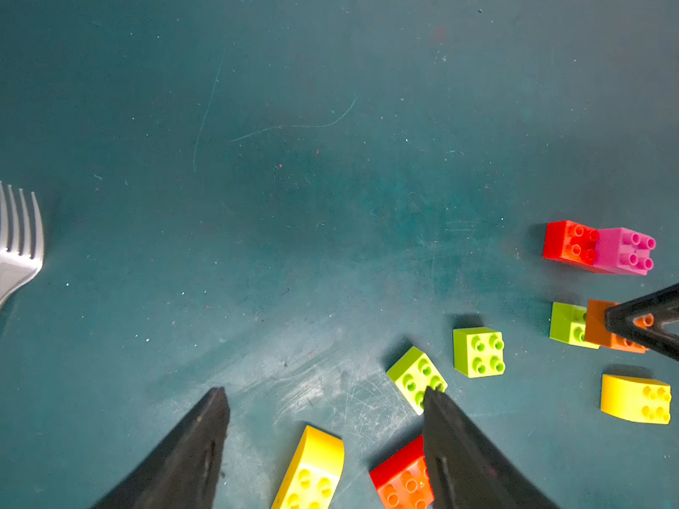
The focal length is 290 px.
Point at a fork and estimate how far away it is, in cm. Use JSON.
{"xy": [19, 260], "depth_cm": 18.7}
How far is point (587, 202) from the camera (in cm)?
26.9
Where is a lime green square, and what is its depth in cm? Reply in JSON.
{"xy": [568, 317], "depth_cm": 24.3}
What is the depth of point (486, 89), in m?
0.256
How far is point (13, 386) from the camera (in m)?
0.187
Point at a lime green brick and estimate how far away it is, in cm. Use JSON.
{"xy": [413, 373], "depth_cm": 21.7}
